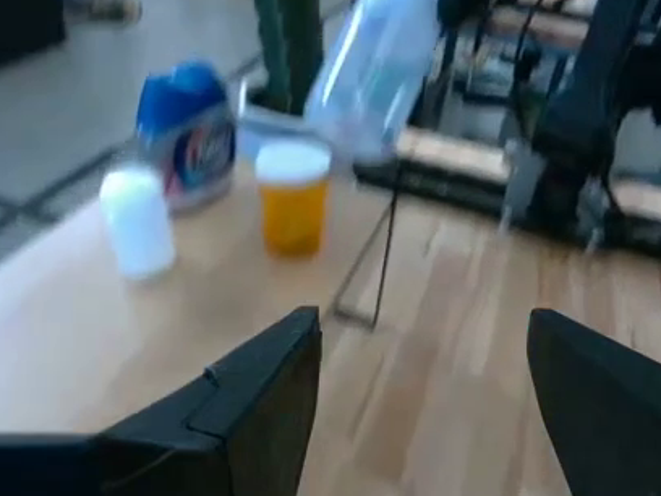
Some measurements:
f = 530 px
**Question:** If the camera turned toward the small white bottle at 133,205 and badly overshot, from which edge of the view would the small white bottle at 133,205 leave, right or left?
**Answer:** right

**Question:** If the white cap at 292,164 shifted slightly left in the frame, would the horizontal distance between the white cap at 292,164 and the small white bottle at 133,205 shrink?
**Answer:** yes

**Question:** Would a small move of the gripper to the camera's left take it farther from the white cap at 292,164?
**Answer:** no

